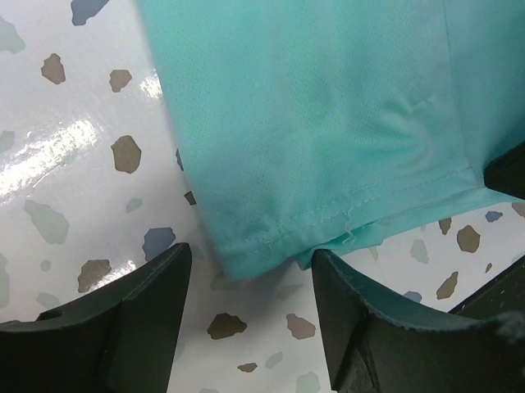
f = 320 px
the soft teal cotton t-shirt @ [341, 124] from gripper fingertips (centimeters)	7.1
